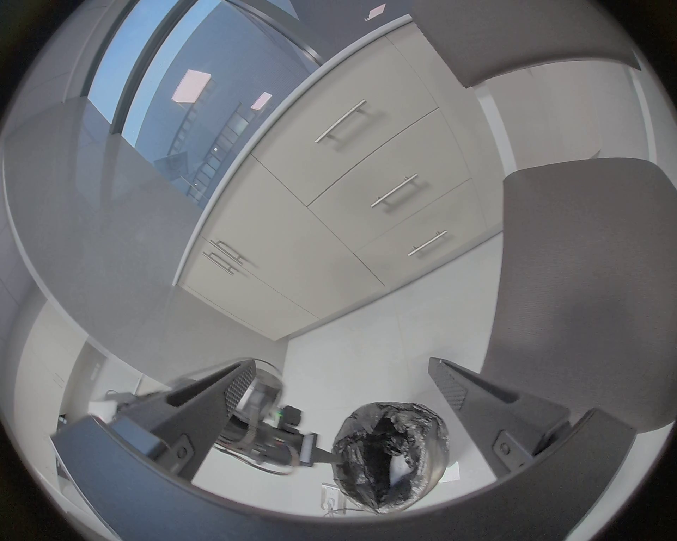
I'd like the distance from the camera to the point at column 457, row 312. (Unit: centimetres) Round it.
The point at column 457, row 312 has a depth from the camera of 57 cm.
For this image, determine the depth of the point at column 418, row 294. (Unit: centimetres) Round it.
The range from the camera to the point at column 418, row 294 is 74 cm.
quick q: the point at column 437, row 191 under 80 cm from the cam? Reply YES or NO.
YES
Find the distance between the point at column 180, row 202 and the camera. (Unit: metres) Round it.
Measured from the camera, the point at column 180, row 202 is 0.94 m away.
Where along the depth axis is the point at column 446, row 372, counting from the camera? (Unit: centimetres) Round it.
The point at column 446, row 372 is at a depth of 8 cm.
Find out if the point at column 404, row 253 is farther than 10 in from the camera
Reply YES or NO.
YES
